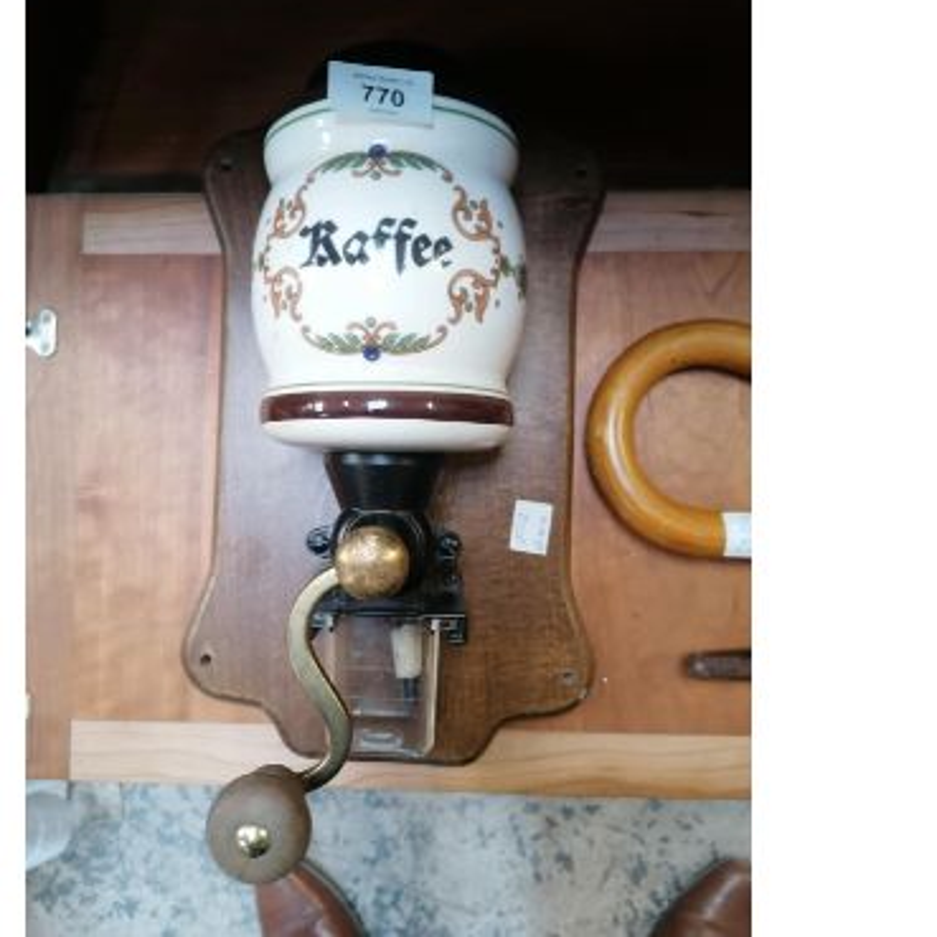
distance from the brass adjustment knob seen at (372, 562) to the auction lot tag seen at (379, 95): 21 centimetres.
the auction lot tag seen at (379, 95) depth: 49 centimetres.
the brass adjustment knob seen at (372, 562) observed depth: 50 centimetres.
the ceramic coffee grinder depth (from camera): 47 centimetres.
point (638, 374) z-depth: 59 centimetres.
camera depth of point (293, 156): 51 centimetres.
